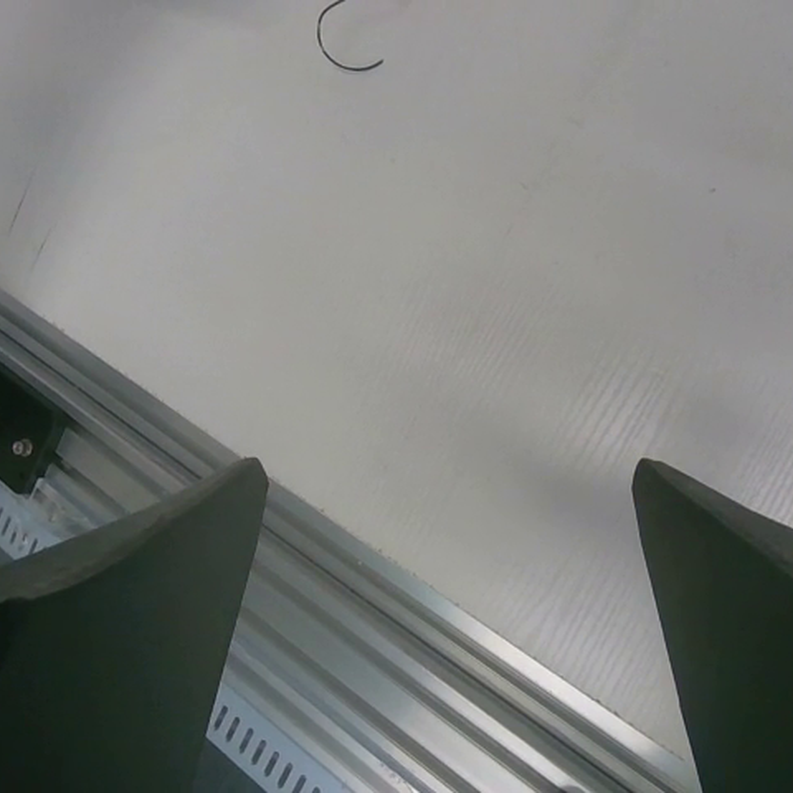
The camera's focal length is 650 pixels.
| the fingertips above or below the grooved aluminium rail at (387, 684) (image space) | Above. |
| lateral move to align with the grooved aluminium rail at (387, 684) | 0.03 metres left. |
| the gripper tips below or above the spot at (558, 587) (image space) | Above. |
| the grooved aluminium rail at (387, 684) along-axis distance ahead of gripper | 0.03 metres. |
